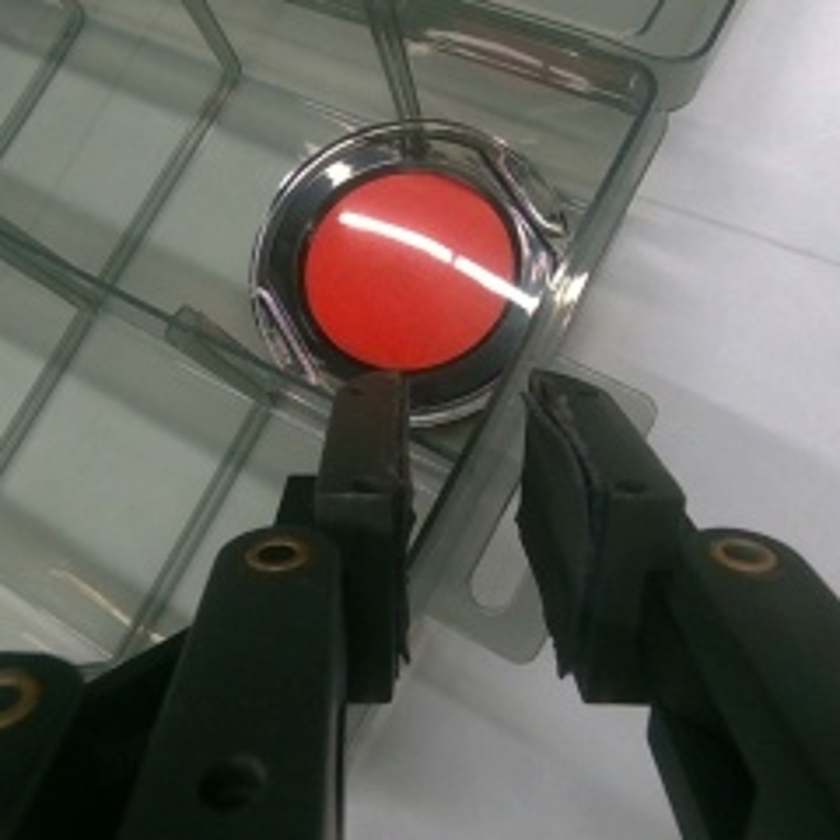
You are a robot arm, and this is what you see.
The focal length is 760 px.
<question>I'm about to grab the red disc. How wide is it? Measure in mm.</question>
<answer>39 mm</answer>
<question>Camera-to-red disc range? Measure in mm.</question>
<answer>142 mm</answer>
